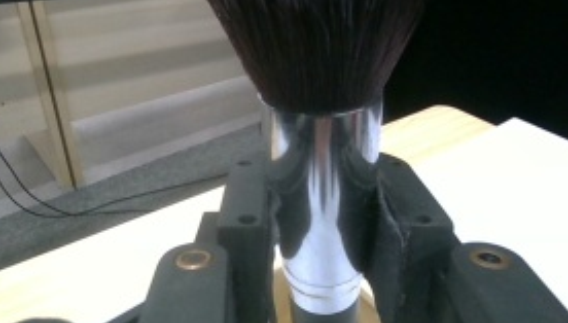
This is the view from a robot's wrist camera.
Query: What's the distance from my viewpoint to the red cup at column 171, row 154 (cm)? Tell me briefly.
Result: The camera can't see the red cup from here.
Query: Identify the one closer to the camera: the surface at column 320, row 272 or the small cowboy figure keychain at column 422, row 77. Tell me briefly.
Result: I can't spot any small cowboy figure keychain.
Query: Where in the image can you see a brush?
Result: column 322, row 68
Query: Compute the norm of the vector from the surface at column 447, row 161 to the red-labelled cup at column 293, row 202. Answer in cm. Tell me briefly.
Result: I can't spot any red-labelled cup.
Query: What's the depth of the surface at column 291, row 31 in this frame (cm)? Tell me briefly.
Result: Approximately 6.7 centimetres.
